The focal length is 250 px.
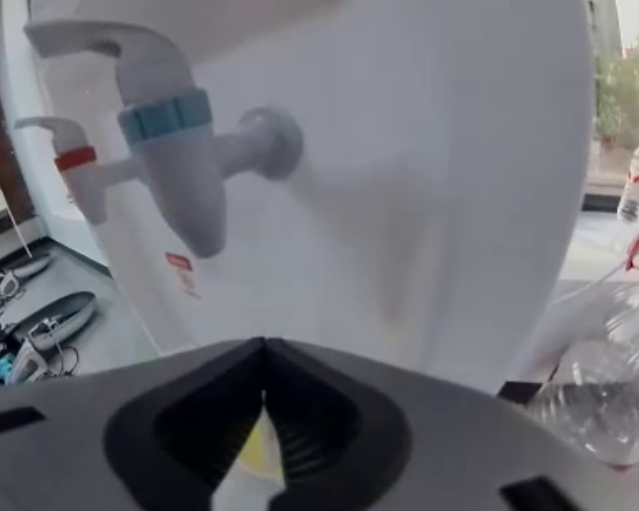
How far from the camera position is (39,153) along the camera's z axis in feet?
3.611

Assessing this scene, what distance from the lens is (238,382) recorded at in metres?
0.091

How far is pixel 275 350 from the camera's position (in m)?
0.105

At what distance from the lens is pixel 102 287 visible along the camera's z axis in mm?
1097

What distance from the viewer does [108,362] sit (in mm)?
721

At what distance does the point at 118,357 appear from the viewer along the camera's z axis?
2.449 feet

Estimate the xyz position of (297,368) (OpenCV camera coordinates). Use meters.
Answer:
(-0.007, 0.043, 0.093)

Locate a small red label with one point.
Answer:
[178,270]

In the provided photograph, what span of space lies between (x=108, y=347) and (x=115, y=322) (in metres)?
0.146

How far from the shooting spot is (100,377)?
2.22 inches

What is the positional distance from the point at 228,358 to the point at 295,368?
0.027 m

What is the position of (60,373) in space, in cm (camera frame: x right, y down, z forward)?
(-92.7, 50.0, 61.5)

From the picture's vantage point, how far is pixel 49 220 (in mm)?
1478
